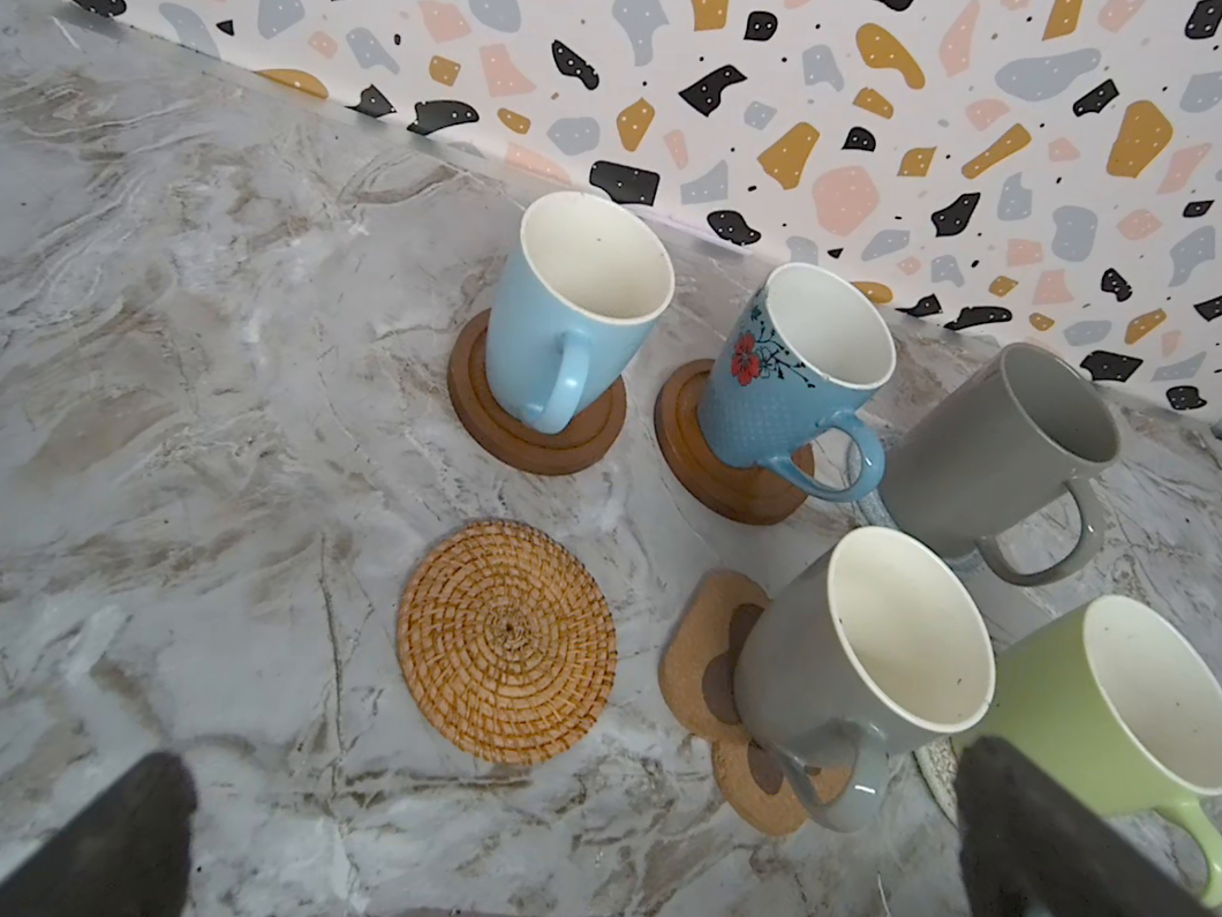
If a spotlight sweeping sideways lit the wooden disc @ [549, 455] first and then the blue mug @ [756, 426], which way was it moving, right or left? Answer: right
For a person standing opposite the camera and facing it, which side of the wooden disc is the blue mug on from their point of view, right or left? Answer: left
